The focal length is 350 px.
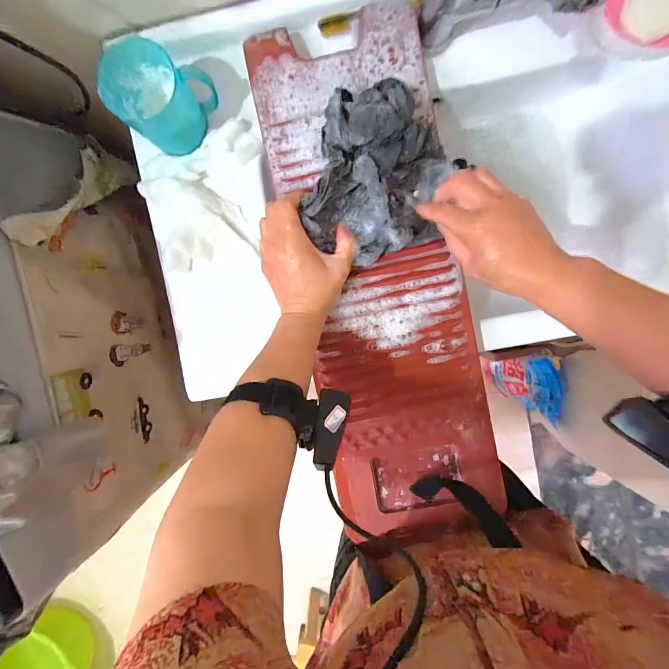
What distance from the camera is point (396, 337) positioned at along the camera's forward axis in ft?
1.35

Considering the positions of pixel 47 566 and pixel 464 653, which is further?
pixel 47 566

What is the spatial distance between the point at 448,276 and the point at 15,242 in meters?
0.48

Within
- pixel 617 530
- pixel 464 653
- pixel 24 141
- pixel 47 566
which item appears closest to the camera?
pixel 464 653

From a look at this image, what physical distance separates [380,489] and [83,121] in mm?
702

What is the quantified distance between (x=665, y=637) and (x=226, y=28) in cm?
66.4

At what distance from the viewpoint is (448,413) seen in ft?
1.40

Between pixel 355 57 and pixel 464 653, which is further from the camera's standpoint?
pixel 355 57

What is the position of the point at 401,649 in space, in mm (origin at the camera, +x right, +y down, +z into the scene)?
(37, 174, 191)

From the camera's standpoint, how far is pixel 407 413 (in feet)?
1.40

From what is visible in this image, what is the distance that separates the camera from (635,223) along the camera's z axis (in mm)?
459

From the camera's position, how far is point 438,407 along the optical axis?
0.43m

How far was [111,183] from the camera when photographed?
50.2 cm

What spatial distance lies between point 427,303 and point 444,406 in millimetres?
129

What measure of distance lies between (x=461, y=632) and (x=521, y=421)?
1.51m

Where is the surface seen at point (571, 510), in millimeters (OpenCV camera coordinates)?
(877, 652, 1280)

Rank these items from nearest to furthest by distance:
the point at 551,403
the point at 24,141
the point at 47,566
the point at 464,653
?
the point at 464,653
the point at 47,566
the point at 24,141
the point at 551,403

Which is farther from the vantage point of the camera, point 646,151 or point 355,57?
point 646,151

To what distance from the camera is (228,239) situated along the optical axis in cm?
45.3

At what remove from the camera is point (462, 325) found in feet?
1.34

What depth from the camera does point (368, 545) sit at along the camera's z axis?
0.44 metres

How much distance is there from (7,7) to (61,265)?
26.7 cm

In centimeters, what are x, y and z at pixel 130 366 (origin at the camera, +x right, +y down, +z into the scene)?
(-30.6, 4.8, 52.0)
